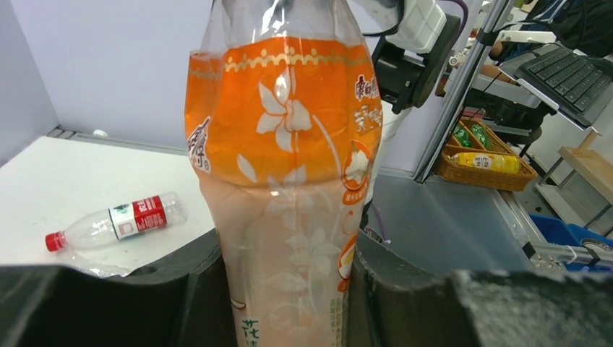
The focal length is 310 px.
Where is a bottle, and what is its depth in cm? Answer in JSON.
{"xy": [116, 223], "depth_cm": 57.1}
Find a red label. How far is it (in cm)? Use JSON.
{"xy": [149, 215], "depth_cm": 60.2}
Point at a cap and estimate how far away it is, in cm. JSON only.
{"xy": [54, 238], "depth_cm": 54.4}
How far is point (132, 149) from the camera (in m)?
0.822
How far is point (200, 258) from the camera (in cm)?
8.4
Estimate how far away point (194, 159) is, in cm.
7.4
